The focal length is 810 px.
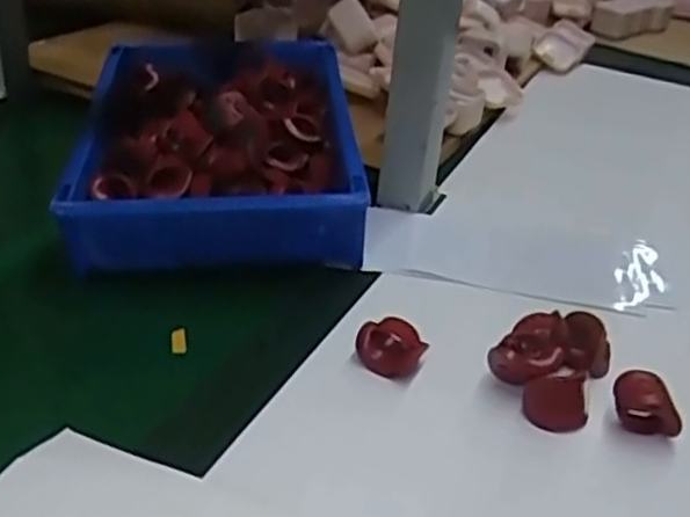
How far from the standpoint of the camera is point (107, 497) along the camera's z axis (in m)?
0.544

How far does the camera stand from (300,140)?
2.110ft

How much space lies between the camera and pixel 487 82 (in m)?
0.861

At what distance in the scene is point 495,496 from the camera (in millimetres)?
910

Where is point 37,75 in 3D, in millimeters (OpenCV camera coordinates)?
(-328, -195, 874)

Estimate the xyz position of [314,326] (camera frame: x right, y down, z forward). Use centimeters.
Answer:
(-2.3, 5.2, 62.1)

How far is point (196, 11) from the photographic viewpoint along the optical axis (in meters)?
0.971

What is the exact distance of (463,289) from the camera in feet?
1.926

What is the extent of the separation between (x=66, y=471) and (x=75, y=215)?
16.8cm

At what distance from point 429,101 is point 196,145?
19.2 cm

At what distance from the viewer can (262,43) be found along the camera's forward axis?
79.5 centimetres

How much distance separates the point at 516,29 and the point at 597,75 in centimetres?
12.2

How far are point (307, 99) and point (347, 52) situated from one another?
0.163 meters

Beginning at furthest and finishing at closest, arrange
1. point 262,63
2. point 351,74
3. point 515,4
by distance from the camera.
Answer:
point 515,4 → point 351,74 → point 262,63

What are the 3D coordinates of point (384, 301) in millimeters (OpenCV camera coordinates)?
(29, 32, 599)

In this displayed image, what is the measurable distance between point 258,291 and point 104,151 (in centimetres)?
16.1

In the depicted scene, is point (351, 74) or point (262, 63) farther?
point (351, 74)

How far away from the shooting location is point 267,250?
1.866 feet

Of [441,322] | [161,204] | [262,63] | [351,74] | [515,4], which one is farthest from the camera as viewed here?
[515,4]

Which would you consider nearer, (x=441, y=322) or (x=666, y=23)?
(x=441, y=322)

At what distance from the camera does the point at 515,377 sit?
18.95 inches

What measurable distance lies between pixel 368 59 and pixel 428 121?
266 mm

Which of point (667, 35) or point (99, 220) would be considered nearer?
point (99, 220)
